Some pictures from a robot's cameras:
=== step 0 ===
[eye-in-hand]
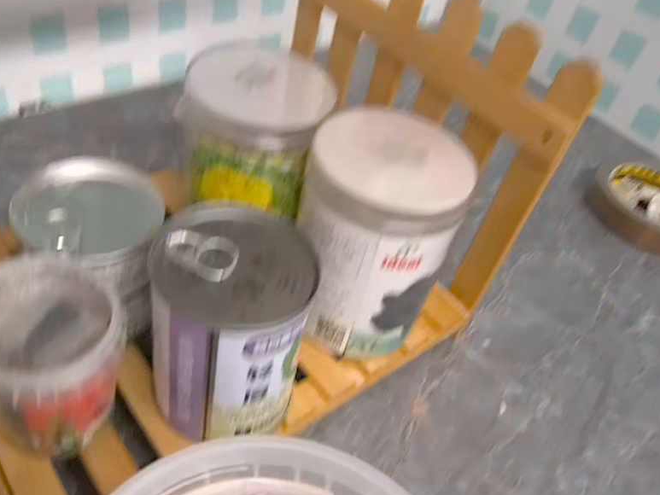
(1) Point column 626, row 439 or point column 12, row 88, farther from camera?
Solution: point column 12, row 88
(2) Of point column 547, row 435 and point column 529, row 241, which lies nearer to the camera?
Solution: point column 547, row 435
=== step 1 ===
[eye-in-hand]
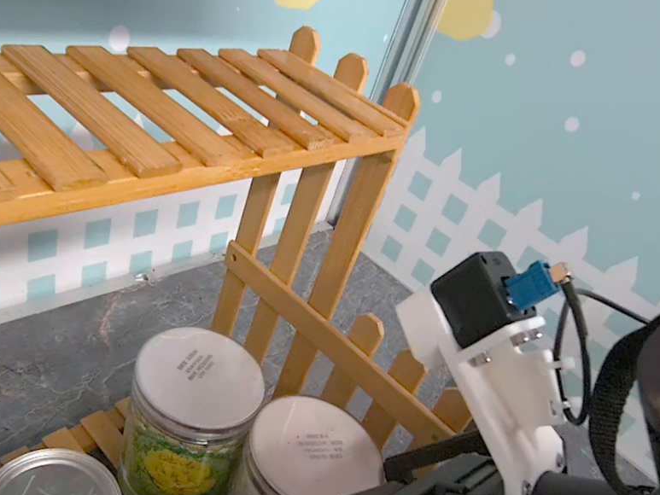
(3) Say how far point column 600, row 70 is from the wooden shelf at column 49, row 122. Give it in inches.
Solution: 25.1
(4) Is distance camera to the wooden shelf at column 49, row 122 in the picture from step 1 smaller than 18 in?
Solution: Yes.
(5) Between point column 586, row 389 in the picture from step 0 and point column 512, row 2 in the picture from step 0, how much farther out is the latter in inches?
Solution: 16.2
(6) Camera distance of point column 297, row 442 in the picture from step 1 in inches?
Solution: 13.0
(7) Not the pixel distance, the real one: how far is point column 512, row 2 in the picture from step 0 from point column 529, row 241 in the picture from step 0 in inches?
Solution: 16.7
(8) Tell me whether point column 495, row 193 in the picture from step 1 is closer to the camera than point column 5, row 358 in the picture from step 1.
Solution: No.
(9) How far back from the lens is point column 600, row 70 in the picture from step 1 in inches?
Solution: 27.1
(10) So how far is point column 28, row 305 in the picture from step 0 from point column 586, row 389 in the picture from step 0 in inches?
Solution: 13.2
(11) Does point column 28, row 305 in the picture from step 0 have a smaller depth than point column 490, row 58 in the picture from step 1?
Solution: Yes.
